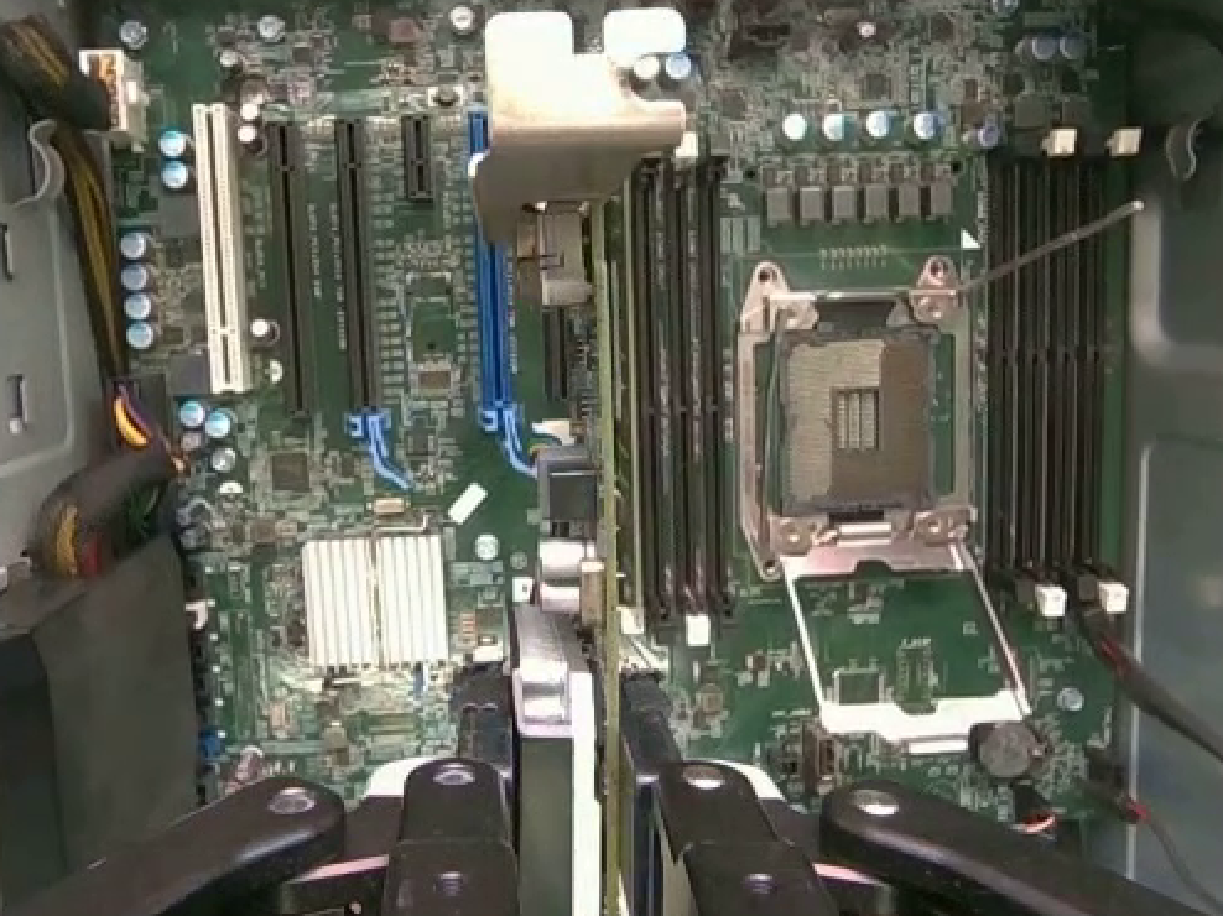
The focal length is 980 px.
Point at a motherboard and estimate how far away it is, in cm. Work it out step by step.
Position in the image: (758, 330)
Endpoints: (133, 344), (1121, 356)
Size in the image = sqrt((1121 - 133)**2 + (356 - 344)**2) = 988 px
Real size ~ 31.7 cm
Distance from the camera = focal length * real size / size in the image = 980 * 31.7 / 988 = 31.4 cm
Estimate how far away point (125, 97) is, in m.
0.28
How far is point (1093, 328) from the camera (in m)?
0.31
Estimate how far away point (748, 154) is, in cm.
30.6
